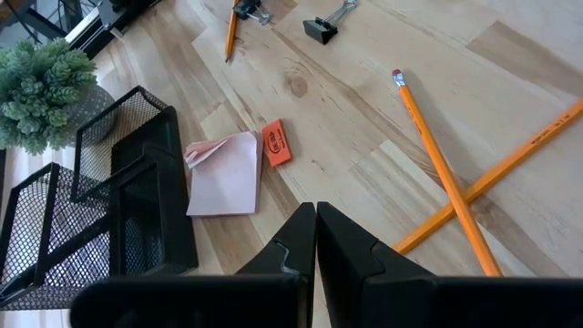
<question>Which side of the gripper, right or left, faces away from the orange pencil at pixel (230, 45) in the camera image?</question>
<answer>Right.</answer>
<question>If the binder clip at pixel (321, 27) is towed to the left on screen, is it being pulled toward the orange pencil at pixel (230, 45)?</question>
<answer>Yes.</answer>
